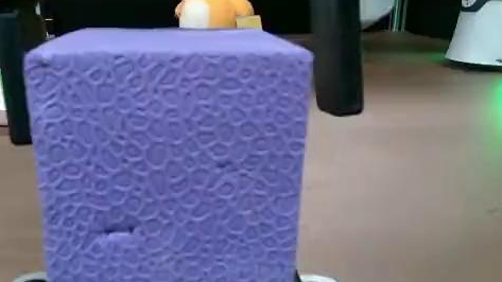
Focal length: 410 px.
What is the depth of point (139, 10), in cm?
129.2
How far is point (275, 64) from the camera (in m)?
0.080
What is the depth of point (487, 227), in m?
0.237
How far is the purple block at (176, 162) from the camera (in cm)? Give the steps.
Real size ≈ 5.5 cm
Edges: (37, 167), (302, 158)
Size in the image = √((302 − 37)² + (167 − 158)²) = 265 px
Distance = focal length × real size ÷ size in the image = 410 × 5.5 ÷ 265 = 8.5 cm
